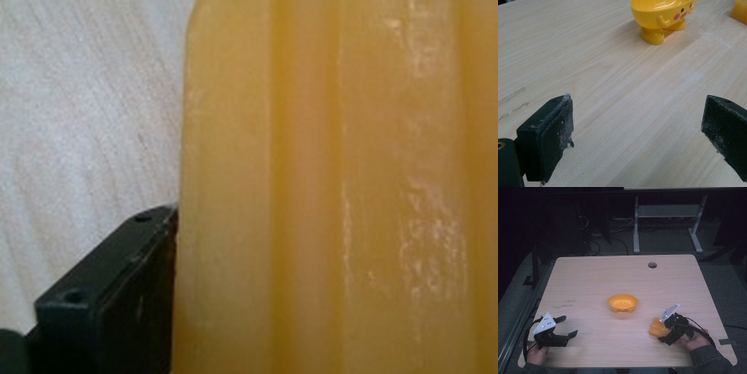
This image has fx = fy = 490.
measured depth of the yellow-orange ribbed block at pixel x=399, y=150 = 7.2 centimetres
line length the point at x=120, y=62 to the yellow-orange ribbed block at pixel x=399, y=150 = 7.5 centimetres
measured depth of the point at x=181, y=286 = 7.8 centimetres
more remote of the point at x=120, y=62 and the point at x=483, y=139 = The point at x=120, y=62
